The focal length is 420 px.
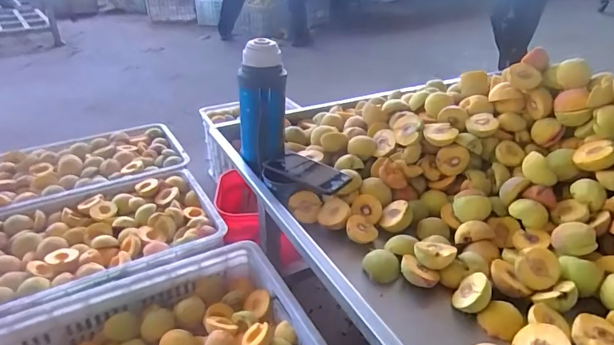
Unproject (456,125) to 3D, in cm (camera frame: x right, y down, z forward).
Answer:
(29.8, -9.4, 83.6)

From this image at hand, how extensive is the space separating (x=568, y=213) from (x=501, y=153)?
0.151 m

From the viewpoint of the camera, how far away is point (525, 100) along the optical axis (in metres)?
0.818

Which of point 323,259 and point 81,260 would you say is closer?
point 323,259

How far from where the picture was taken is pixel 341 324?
1.083 m

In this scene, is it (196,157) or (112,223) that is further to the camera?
(196,157)

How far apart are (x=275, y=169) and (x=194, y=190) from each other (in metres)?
0.410

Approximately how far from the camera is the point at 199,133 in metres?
2.401

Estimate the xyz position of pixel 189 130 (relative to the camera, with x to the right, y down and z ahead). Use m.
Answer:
(-0.679, -0.245, 2.431)

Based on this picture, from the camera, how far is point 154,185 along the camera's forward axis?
116.0 centimetres

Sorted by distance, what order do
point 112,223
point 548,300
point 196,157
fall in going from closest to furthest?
point 548,300
point 112,223
point 196,157

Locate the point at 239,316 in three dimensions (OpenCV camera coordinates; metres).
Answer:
(-0.134, 0.284, 0.824)

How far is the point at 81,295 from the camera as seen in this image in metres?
0.812

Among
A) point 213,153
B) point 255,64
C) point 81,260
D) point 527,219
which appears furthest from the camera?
point 213,153

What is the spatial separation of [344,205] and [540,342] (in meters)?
0.364

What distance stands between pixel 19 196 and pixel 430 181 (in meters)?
1.034

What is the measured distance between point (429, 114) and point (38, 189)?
1.030m

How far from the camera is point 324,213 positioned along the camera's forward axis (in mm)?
759

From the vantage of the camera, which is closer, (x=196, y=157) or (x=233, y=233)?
(x=233, y=233)

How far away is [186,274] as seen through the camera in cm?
89.1

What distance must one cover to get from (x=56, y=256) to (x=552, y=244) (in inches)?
37.92

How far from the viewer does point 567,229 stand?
64.6cm

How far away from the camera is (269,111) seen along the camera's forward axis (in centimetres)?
86.1
